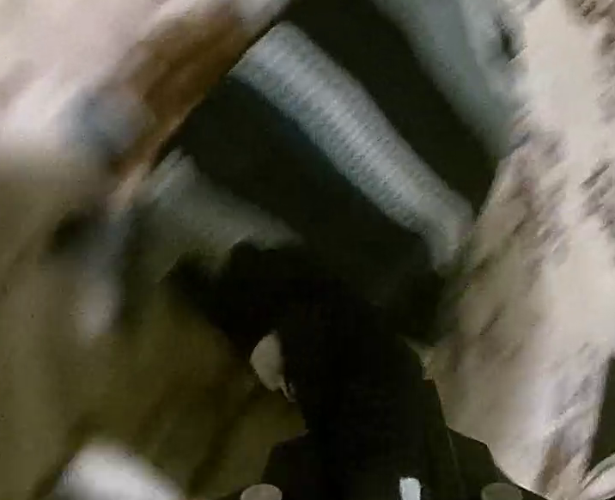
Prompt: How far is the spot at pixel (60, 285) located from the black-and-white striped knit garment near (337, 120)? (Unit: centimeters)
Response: 16.8 cm.

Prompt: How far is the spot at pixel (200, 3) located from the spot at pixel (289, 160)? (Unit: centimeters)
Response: 9.7 cm.

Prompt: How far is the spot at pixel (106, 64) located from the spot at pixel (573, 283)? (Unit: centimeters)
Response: 60.4 cm.

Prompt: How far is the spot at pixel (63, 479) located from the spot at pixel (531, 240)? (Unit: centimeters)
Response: 49.2 cm.

